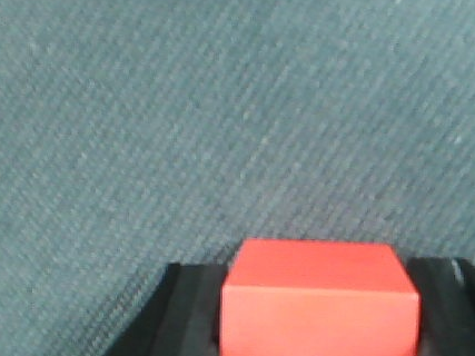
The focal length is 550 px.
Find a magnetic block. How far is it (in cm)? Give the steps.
Location: (322, 315)
Edge pixels: (220, 337), (416, 337)
Apparent span = 416 - 220 = 196 px
True span ~ 3.4 cm
Distance from the camera = focal length * true span / apparent span = 550 * 3.4 / 196 = 9.5 cm
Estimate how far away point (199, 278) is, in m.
0.109
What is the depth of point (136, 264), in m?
0.127
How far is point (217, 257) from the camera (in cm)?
12.7
